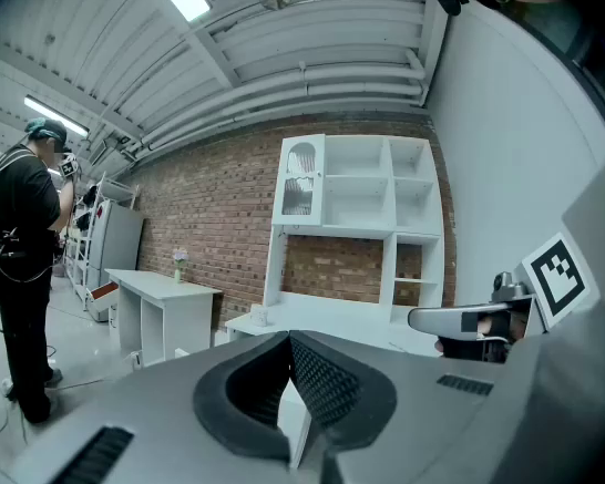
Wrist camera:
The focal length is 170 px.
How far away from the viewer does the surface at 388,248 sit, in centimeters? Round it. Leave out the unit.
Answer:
96
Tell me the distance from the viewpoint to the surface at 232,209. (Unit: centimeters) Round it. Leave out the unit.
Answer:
145
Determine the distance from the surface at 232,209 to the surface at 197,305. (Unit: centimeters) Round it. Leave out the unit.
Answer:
88
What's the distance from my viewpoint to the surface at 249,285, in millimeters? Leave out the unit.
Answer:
1284
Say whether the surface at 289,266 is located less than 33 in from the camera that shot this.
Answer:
No.
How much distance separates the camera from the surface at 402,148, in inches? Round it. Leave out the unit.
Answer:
41
